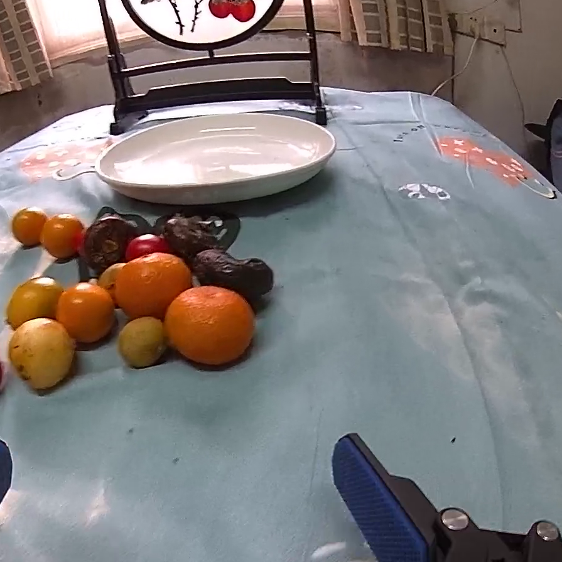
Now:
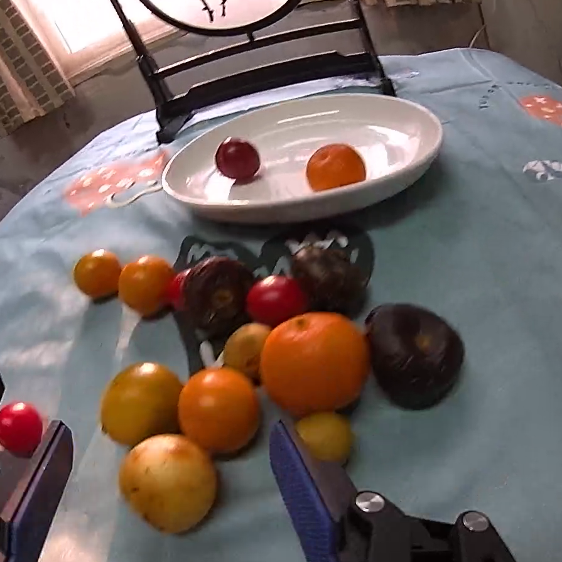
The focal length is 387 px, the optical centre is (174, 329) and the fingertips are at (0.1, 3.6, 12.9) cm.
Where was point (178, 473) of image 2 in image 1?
[46, 336]
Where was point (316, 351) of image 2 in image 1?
[151, 274]
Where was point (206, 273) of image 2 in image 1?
[100, 226]
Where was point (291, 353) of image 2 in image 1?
[134, 274]
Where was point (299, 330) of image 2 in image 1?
[143, 260]
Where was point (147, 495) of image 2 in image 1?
[22, 350]
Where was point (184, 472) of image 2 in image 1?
[50, 336]
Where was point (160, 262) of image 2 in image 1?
[76, 219]
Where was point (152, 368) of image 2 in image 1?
[48, 282]
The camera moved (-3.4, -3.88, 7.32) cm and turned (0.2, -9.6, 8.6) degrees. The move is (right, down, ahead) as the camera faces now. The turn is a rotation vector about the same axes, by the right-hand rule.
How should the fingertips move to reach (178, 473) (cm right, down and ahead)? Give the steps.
In image 1: (46, 336)
Lens distortion: small
With the camera's turn undone = (46, 336) rotated by (-0.2, 9.6, -8.6) degrees = (117, 351)
Shift in y = 351 - 473 = -122 px
Pixels from centre = 351 - 329 = 22 px
Depth = (focal length · move down - pixels from centre · move ahead) / shift = (387 · (-3.88) - 22 · 7.32) / (-122) = (-1501.56 - 161.04) / (-122) = -1662.6 / (-122) = 13.6 cm
Right of the camera ≈ 0.2 cm
Down from the camera ≈ 5.3 cm
Offset = (right, down, depth) - fingertips = (0.2, 5.3, 13.6) - (0.1, 3.6, 12.9) = (0.1, 1.7, 0.7) cm
Would closing now pinch that exact spot? maybe
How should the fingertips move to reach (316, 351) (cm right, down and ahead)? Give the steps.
In image 1: (151, 274)
Lens distortion: small
With the camera's turn undone = (151, 274) rotated by (-0.2, 9.6, -8.6) degrees = (208, 274)
Shift in x = 208 - 316 = -108 px
Pixels from centre = 208 - 174 = 34 px
Depth = (focal length · move right - pixels from centre · move ahead) / shift = (387 · (-3.4) - 34 · 7.32) / (-108) = (-1315.8 - 248.88) / (-108) = -1564.68 / (-108) = 14.5 cm
Right of the camera ≈ 5.6 cm
Down from the camera ≈ 0.9 cm
Offset = (right, down, depth) - fingertips = (5.6, 0.9, 14.5) - (0.1, 3.6, 12.9) = (5.5, -2.7, 1.6) cm
Would closing now pinch that exact spot? no
